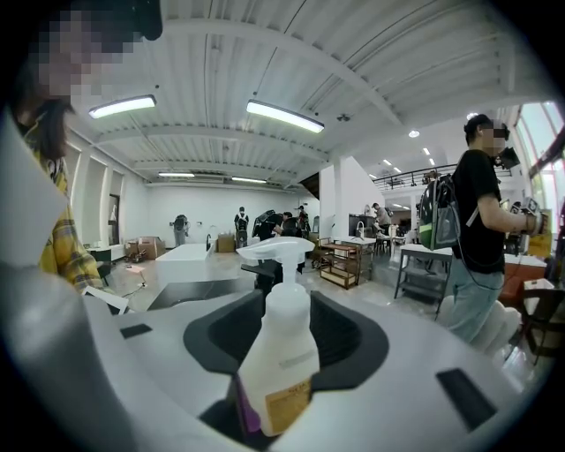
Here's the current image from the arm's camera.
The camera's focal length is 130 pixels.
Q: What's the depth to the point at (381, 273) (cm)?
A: Around 202.9 cm
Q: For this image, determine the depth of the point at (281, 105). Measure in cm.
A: Around 167.0 cm
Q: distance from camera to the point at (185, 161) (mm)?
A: Around 3195 mm
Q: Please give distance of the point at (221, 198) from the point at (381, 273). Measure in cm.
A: Around 549.4 cm
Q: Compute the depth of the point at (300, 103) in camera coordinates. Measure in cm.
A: Around 162.4 cm
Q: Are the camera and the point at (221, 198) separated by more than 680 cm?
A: No
